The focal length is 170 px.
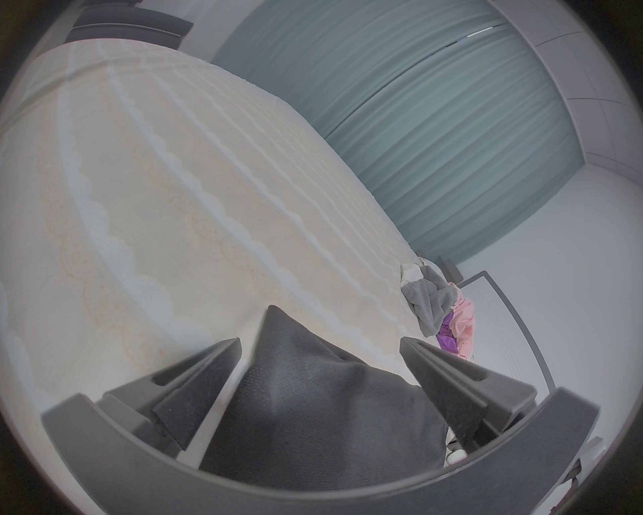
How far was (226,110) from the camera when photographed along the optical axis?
21.9 centimetres

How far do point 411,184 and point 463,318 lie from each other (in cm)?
120.4

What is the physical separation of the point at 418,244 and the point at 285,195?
5.308 ft

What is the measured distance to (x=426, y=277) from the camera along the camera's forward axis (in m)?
0.486

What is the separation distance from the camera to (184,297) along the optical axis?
0.076m

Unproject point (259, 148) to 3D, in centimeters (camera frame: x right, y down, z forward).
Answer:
(-9.3, -16.5, 22.8)

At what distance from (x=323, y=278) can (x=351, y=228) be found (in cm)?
18.4

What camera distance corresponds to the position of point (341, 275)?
0.681ft

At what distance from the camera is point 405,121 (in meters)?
1.036

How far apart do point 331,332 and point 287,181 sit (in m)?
0.205

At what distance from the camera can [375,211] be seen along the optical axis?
76.4cm

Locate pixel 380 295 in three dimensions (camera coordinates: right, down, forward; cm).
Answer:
(9.7, 6.0, 26.8)

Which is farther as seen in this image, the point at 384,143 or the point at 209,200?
the point at 384,143

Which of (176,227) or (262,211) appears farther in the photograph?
(262,211)

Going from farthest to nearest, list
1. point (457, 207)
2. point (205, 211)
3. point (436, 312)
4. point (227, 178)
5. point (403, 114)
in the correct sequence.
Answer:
point (457, 207), point (403, 114), point (436, 312), point (227, 178), point (205, 211)

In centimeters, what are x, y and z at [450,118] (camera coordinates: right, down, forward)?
(100.0, -107.0, 91.0)

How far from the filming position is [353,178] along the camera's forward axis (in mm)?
832

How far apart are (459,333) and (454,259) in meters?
1.416

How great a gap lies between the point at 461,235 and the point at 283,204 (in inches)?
70.12

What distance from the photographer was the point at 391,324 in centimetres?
24.4

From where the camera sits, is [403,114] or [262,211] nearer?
[262,211]

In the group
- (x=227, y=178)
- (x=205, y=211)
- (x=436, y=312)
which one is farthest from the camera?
(x=436, y=312)

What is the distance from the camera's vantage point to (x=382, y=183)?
1327 millimetres
